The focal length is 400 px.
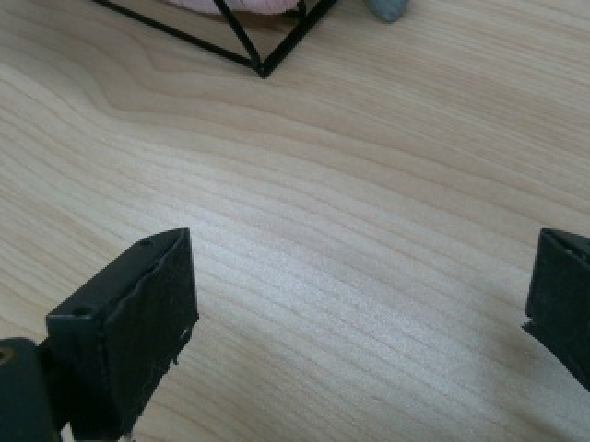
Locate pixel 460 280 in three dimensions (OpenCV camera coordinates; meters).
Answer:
(0.048, 0.018, 0.113)

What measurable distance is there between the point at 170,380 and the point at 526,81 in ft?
0.52

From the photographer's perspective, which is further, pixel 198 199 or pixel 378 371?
pixel 198 199

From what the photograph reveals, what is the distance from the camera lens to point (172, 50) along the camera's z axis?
0.604 ft

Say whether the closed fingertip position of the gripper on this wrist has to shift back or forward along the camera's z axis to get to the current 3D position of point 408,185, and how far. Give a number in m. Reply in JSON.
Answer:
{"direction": "forward", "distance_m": 0.021}

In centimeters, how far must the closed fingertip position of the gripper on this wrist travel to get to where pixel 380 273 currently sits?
1.3

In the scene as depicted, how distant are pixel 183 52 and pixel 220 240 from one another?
0.319 feet

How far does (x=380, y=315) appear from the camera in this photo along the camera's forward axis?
0.372ft

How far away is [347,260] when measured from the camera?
0.12 m

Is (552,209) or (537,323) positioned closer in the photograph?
(537,323)

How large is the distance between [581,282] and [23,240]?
0.565 ft

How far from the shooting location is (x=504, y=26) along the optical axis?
15.6cm

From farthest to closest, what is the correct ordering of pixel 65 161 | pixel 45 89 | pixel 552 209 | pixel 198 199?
pixel 45 89 → pixel 65 161 → pixel 198 199 → pixel 552 209

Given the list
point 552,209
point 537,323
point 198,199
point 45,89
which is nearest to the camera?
point 537,323

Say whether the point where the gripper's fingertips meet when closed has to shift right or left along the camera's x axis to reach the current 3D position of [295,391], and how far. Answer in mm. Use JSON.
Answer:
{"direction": "left", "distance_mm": 18}

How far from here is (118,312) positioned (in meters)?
0.07

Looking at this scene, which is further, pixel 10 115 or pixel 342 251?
pixel 10 115

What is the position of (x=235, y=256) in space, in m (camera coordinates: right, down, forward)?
(-0.019, 0.012, 0.132)

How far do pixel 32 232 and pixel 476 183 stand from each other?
0.16 metres

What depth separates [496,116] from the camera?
5.42 inches

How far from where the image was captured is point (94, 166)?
0.16 meters

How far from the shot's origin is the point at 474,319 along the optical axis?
0.11 m

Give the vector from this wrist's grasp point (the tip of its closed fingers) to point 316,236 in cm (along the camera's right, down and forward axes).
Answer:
(-1.1, -0.3, 1.8)

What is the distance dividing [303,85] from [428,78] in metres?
0.05

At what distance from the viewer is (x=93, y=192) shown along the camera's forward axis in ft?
0.51

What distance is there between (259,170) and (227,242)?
2.9 centimetres

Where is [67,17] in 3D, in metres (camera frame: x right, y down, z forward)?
(-0.114, -0.103, 0.210)
